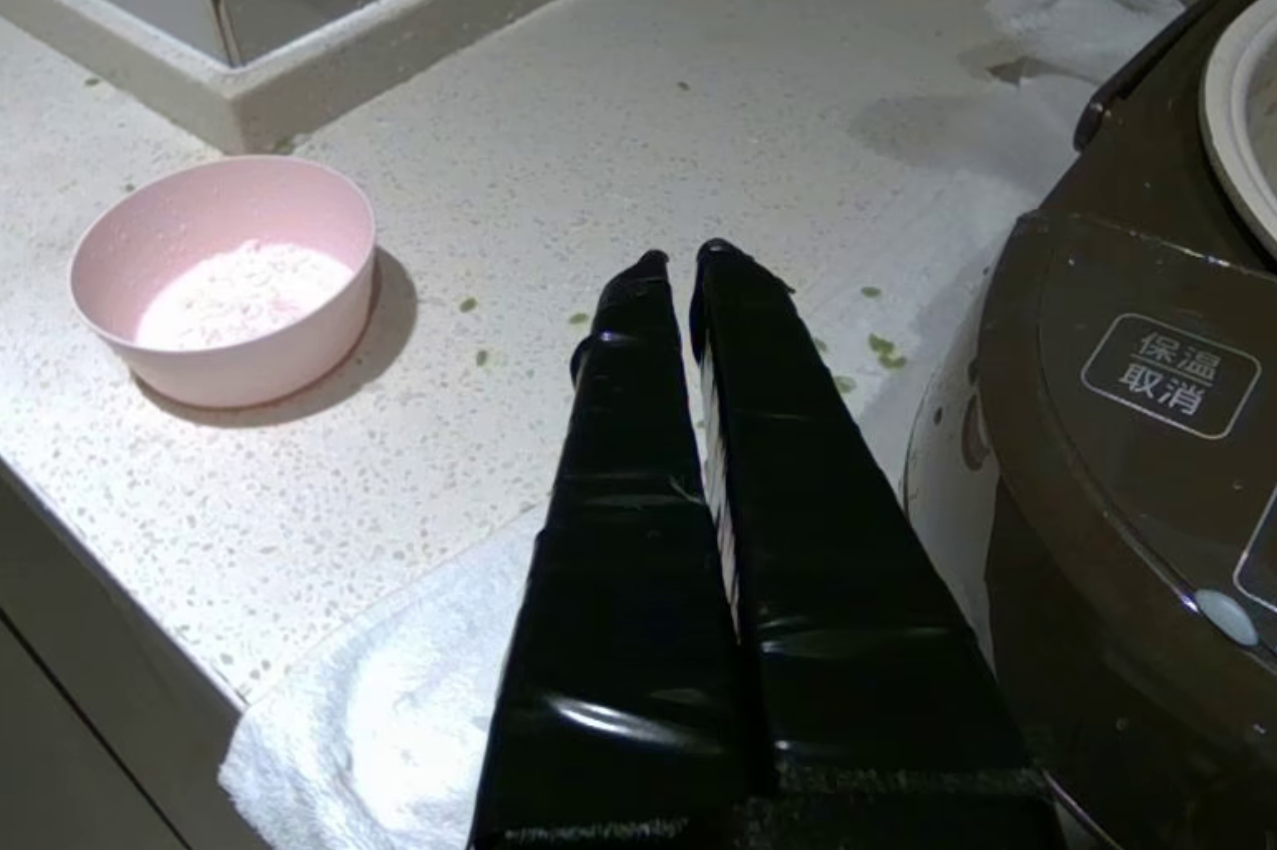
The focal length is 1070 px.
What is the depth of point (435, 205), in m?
0.518
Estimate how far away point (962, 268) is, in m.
0.464
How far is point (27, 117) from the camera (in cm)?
57.8
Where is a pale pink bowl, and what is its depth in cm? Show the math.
Pixel: (268, 198)
Edge pixels: (70, 282), (372, 282)
Span in the image = 372 - 70 = 302 px
True span ≈ 12.2 cm
Distance from the camera = focal length × true span / span in the image = 1070 × 12.2 / 302 = 43.2 cm
